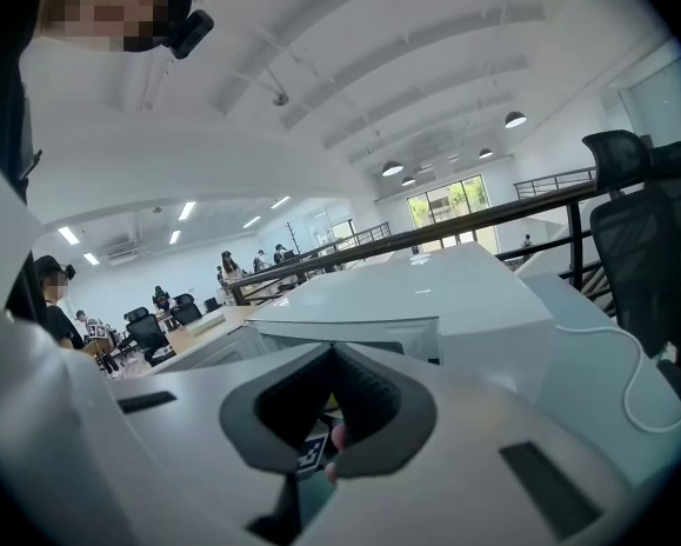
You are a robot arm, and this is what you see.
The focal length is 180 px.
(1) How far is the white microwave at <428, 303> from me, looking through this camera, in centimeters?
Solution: 18.4 centimeters
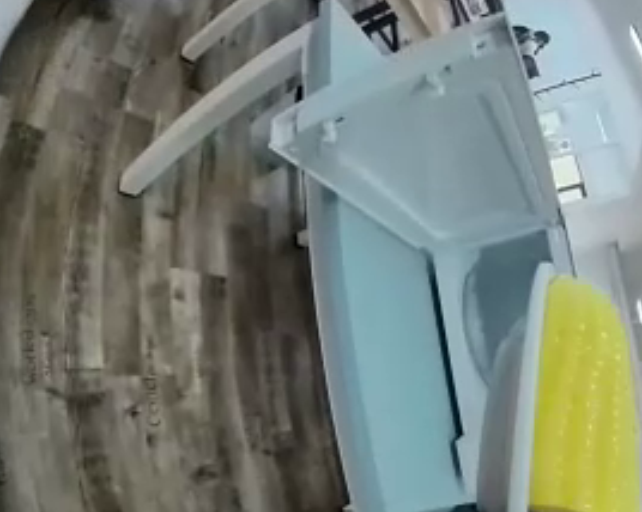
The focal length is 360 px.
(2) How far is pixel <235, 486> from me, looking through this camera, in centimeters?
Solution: 99.7 centimeters
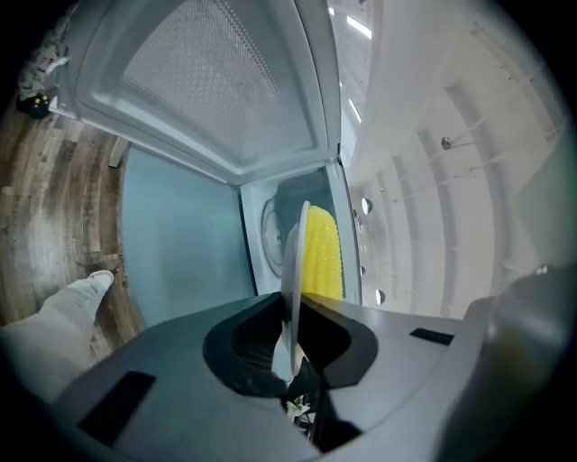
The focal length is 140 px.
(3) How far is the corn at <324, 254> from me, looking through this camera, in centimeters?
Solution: 10.6 centimeters
